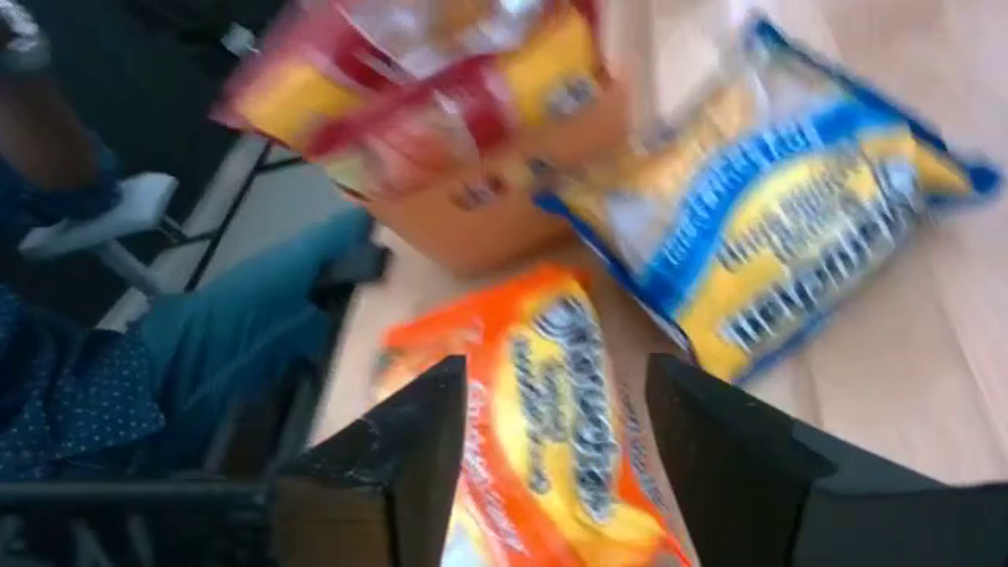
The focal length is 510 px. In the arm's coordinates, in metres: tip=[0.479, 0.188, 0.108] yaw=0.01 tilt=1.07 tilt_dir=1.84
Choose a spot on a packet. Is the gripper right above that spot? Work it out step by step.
Packet: at (744, 213)
Where the gripper would land: (640, 476)
Gap right in the picture ≈ 0.056 m
Gap up in the picture ≈ 0.084 m
Picture right, in the arm's axes = (cos(yaw), sin(yaw)) = (cos(0.01), sin(0.01)) = (1.000, 0.010)
Picture up, in the arm's axes = (-sin(yaw), cos(yaw)) = (-0.010, 1.000)
Move = gap right · picture right + gap up · picture up = 0.056 · (1.000, 0.010) + 0.084 · (-0.010, 1.000) = (0.055, 0.085) m
Target = tip + move = (0.479, 0.188) + (0.055, 0.085) = (0.534, 0.273) m
Length of the move = √(0.055² + 0.085²) = 0.101 m
Lined up (within 0.02 m)? 0.101 ≥ 0.02, so no
